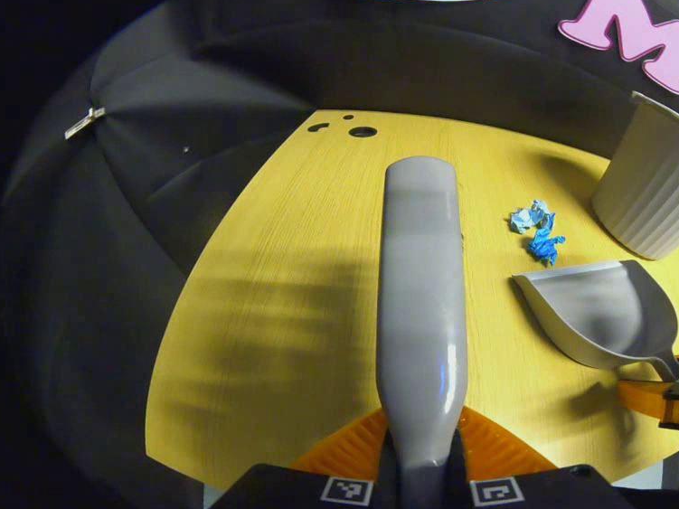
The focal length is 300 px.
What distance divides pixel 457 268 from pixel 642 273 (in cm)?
35.3

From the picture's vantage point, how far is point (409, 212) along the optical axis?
4.72 inches

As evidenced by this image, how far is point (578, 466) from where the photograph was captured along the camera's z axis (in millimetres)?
42

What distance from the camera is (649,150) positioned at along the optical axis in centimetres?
18.2

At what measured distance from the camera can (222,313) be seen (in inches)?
10.99

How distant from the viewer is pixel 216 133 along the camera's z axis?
21.98 inches

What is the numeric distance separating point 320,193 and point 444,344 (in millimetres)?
335

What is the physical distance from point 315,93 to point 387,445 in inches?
26.27

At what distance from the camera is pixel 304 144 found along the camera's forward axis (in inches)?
19.76

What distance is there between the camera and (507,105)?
1.535ft

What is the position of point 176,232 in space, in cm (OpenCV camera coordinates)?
(-37.1, -6.0, 57.4)

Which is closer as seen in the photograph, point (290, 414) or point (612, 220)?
point (290, 414)

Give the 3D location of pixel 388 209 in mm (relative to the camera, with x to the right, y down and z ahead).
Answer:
(21, -23, 125)

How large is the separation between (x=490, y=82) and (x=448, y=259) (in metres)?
0.559

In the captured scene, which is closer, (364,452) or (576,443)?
(364,452)

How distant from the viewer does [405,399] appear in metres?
0.088

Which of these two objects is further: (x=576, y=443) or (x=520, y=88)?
(x=520, y=88)
